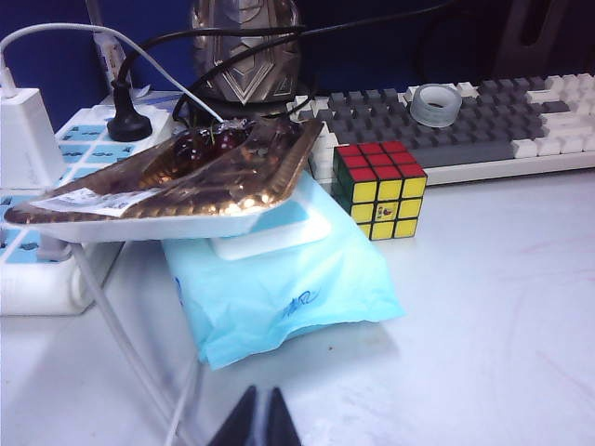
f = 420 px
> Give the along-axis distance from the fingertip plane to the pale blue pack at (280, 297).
About 12.1cm.
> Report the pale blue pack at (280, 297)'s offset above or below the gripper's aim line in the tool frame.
7.0cm down.
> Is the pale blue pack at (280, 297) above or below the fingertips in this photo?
Above.
